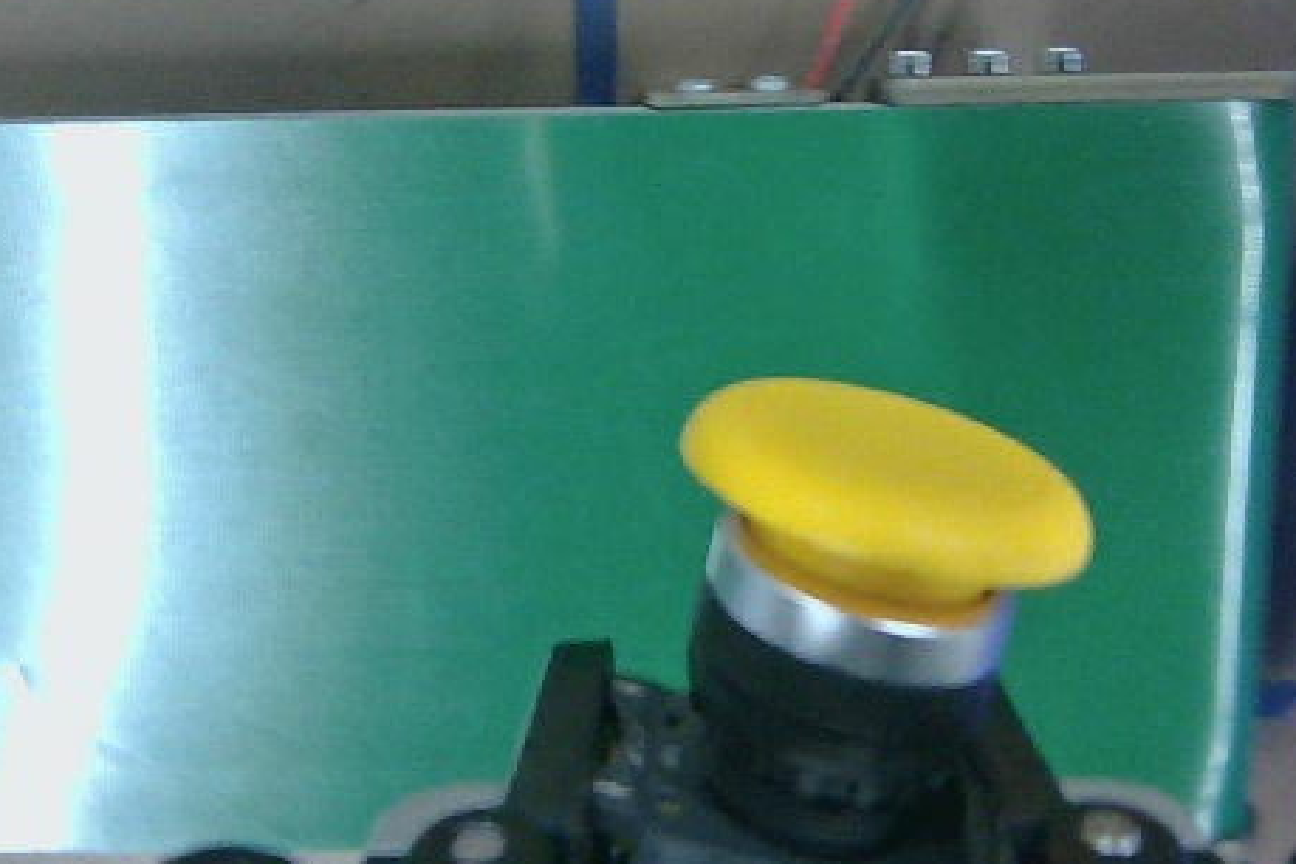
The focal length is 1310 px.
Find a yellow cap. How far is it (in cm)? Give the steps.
Location: (882, 504)
Opposite edges: (684, 438), (1078, 569)
Size in pixels = √((1078 − 684)² + (569 − 438)²) = 415 px
True size ≈ 4.4 cm
Distance from the camera = focal length × true size / size in pixels = 1310 × 4.4 / 415 = 13.9 cm
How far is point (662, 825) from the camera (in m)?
0.125
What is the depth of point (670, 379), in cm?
29.0
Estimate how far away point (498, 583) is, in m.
0.295
